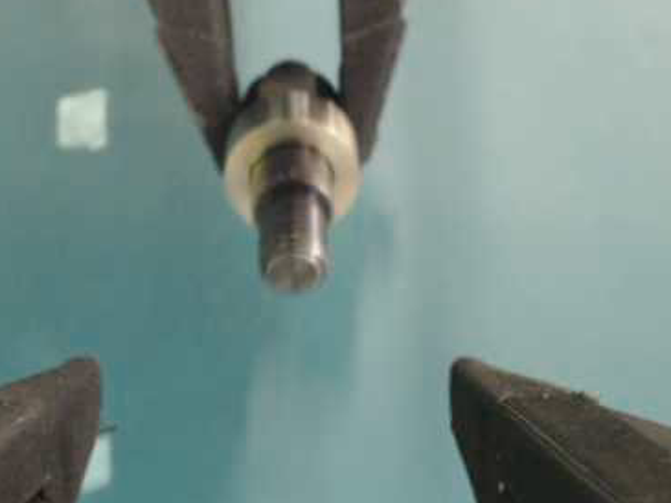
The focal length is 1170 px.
* **gripper opening for the small pale scrap near (83, 112):** 12 mm
